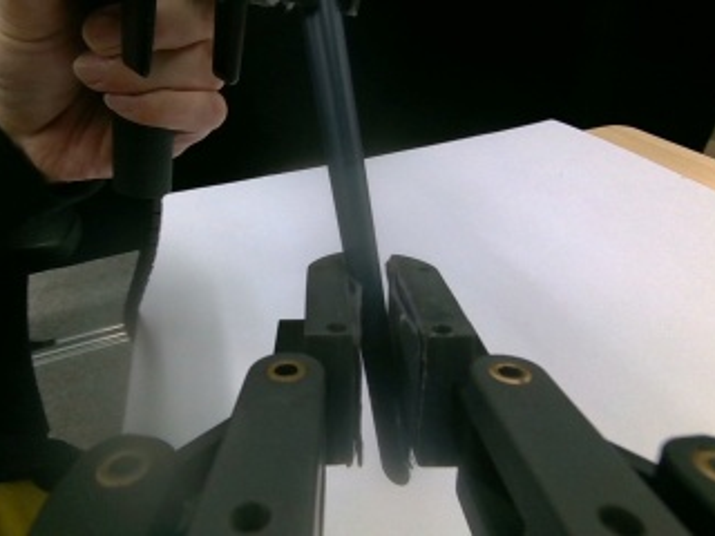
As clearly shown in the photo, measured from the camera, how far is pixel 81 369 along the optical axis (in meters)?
1.306

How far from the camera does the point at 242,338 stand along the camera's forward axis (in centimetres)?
32.9

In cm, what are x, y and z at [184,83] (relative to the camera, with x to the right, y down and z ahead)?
(-6.4, -6.8, 17.5)

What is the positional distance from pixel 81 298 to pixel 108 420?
0.626m

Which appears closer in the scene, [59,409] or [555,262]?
[555,262]

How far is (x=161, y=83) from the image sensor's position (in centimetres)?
17.1

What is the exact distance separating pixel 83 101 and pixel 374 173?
363mm

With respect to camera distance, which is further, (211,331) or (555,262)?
(555,262)

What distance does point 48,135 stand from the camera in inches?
7.75

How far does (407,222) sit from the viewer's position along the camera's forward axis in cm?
44.2

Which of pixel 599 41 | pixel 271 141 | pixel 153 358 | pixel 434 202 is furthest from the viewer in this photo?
pixel 599 41

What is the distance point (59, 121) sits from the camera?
19.5 cm

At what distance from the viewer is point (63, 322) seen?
4.898 ft

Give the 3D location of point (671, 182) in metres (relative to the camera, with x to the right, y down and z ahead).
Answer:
(0.288, -0.080, 0.464)

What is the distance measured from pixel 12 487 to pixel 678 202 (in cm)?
57.2

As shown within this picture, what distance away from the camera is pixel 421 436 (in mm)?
80

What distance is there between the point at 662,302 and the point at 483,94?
708 mm
